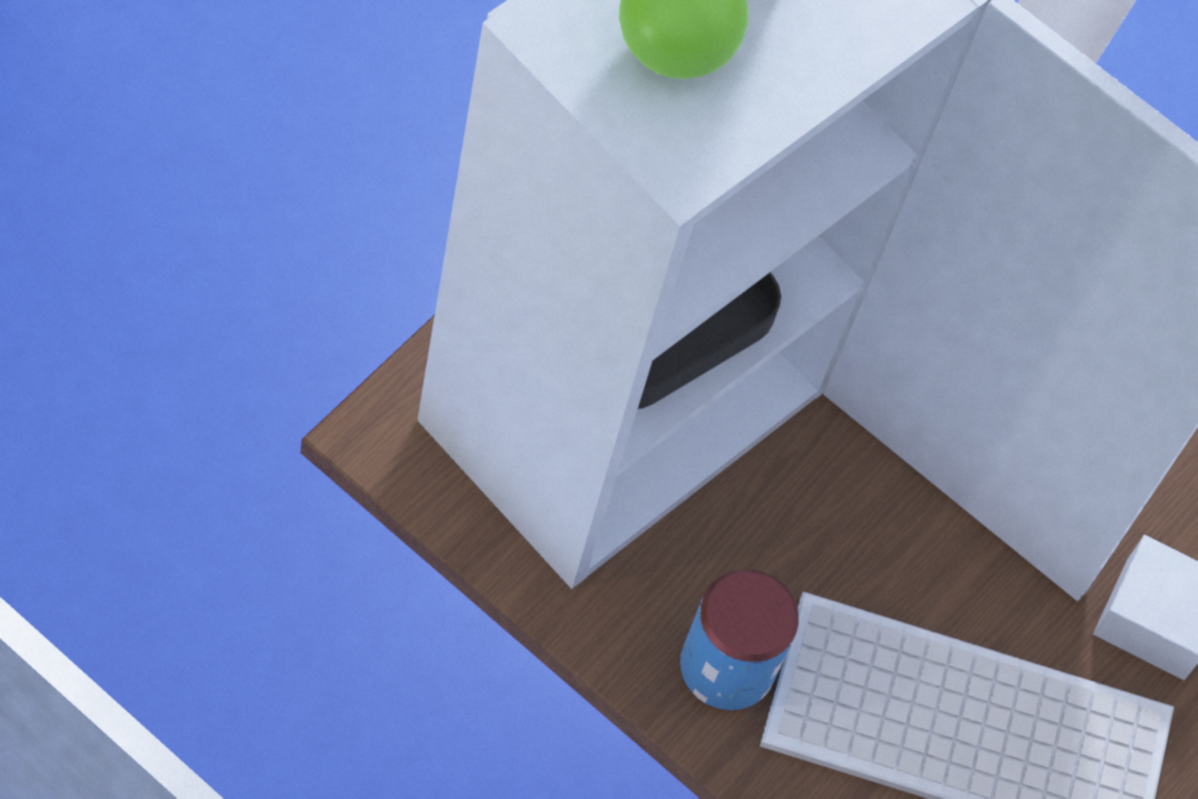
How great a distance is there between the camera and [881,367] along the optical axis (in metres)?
2.447

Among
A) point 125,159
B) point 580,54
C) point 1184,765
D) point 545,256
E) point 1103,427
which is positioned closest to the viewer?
point 580,54

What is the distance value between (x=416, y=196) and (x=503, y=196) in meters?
1.552

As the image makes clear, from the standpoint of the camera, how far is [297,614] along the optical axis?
3404 mm

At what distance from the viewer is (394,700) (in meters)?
3.374

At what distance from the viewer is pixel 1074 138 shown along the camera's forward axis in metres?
2.067

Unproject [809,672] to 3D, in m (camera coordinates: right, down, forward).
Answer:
(0.161, 0.209, 2.420)

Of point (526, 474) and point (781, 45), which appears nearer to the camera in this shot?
point (781, 45)

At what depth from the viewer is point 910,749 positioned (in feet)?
7.878

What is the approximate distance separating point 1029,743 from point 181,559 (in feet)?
4.173

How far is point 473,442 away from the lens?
2.422 meters

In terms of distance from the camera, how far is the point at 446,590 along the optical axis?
3.438 metres

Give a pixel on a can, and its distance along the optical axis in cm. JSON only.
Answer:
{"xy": [738, 639], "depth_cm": 232.1}

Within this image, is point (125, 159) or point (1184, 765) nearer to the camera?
point (1184, 765)

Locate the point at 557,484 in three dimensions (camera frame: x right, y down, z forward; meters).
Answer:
(-0.031, 0.063, 2.337)

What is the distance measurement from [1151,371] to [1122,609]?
304 millimetres

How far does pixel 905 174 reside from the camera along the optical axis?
2.223m

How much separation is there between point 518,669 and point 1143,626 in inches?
43.53
